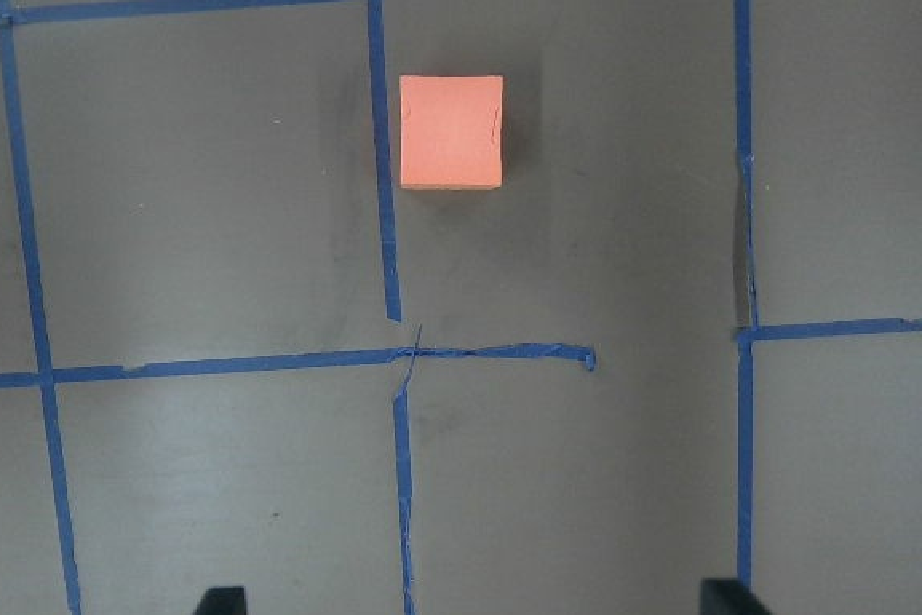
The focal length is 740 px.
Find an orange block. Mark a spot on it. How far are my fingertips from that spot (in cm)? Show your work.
Where the fingertips would meet: pixel (469, 600), depth ≈ 16.0 cm
Orange block: pixel (451, 115), depth ≈ 42.9 cm
Forward = object depth - fingertip depth = 42.9 - 16.0 = 26.9 cm
Right of the fingertips ≈ 1.0 cm
Down from the fingertips ≈ -18.3 cm
Straight-line distance = √(forward² + right² + down²) = √(26.9² + 1.0² + (-18.3)²) = 32.5 cm
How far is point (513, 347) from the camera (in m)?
0.506
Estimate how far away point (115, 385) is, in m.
0.514
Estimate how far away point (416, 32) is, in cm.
48.0
